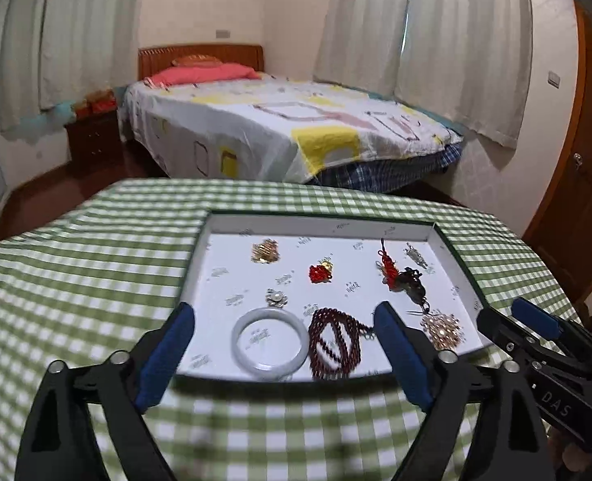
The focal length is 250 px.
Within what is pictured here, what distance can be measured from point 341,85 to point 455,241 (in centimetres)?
182.9

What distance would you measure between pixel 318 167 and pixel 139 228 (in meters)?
0.369

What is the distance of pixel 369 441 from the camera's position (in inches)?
5.74

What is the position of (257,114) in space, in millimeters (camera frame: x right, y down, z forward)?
(-97, -323, 583)

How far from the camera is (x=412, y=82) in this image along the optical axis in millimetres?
1327

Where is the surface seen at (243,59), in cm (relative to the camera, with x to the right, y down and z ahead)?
(-52.9, -191.2, 211.0)

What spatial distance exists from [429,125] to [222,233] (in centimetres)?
133.7

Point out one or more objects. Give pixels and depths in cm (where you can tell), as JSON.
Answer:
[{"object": "shallow white tray", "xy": [454, 257], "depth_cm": 29.2}, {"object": "red knotted tassel", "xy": [388, 263], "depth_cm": 28.9}, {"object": "black cord pendant", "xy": [412, 286]}, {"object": "dark red bead bracelet", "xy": [335, 341]}, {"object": "white bangle", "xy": [269, 345]}, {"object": "pearl flower brooch", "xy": [276, 298], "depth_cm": 24.5}]

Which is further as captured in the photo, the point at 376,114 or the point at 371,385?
the point at 376,114

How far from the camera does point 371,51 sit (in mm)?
1381

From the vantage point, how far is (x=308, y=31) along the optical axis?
1.731 m

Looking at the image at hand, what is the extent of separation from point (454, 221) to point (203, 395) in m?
0.531

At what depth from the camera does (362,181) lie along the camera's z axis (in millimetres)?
643

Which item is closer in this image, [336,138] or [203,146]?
[336,138]

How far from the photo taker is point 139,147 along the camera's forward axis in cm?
184.8

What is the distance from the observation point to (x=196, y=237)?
0.853 ft

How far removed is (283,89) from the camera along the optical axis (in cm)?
121.1

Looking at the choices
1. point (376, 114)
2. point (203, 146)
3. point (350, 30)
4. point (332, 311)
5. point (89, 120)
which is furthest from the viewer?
point (350, 30)
